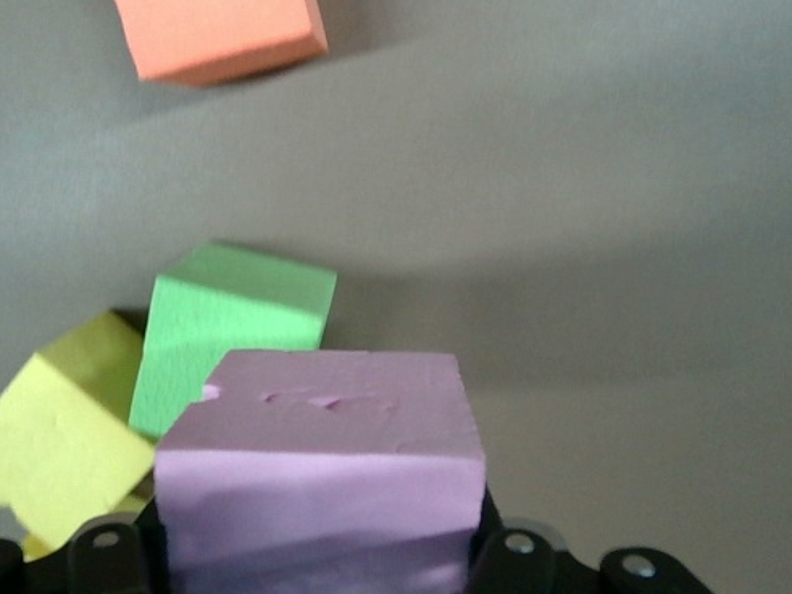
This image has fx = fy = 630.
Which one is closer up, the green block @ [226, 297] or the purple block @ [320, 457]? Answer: Looking at the green block @ [226, 297] and the purple block @ [320, 457], the camera sits closer to the purple block.
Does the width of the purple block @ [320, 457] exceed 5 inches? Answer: nope
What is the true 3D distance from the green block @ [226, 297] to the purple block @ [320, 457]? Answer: The segment joining the green block @ [226, 297] and the purple block @ [320, 457] has a length of 4.4 inches.
